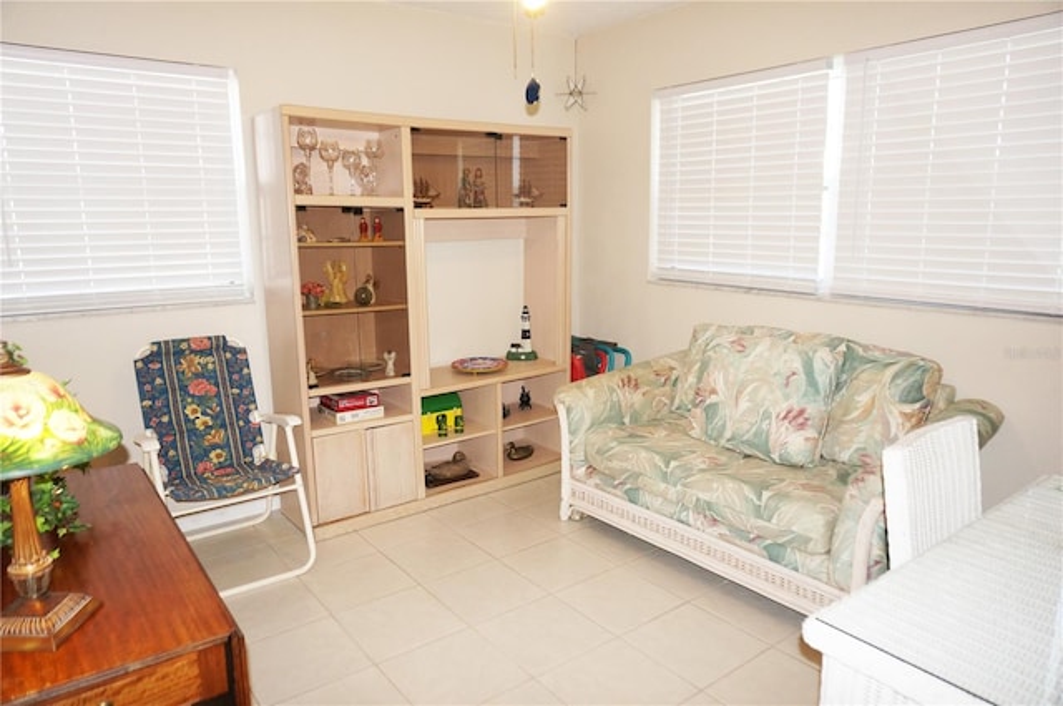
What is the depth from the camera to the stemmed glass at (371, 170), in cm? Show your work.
Edge pixels: (376, 138), (367, 195)
Real size across the view ≈ 28.8 cm
Apparent size = √((376 − 367)² + (195 − 138)²) = 58 px
Focal length ≈ 720 px
Distance from the camera = focal length × real size ÷ apparent size = 720 × 28.8 ÷ 58 = 357.5 cm
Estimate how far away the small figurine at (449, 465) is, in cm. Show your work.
Edge pixels: (425, 478), (467, 458)
Real size across the view ≈ 26.0 cm
Apparent size = √((467 − 425)² + (478 − 458)²) = 47 px
Distance from the camera = focal length × real size ÷ apparent size = 720 × 26.0 ÷ 47 = 398.3 cm
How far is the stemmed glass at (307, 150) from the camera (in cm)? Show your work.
Edge pixels: (311, 128), (309, 172)
Real size across the view ≈ 20.6 cm
Apparent size = √((311 − 309)² + (172 − 128)²) = 44 px
Distance from the camera = focal length × real size ÷ apparent size = 720 × 20.6 ÷ 44 = 337.1 cm
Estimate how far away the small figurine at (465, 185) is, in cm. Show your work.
Edge pixels: (465, 167), (465, 208)
Real size across the view ≈ 21.8 cm
Apparent size = 208 − 167 = 41 px
Distance from the camera = focal length × real size ÷ apparent size = 720 × 21.8 ÷ 41 = 382.8 cm
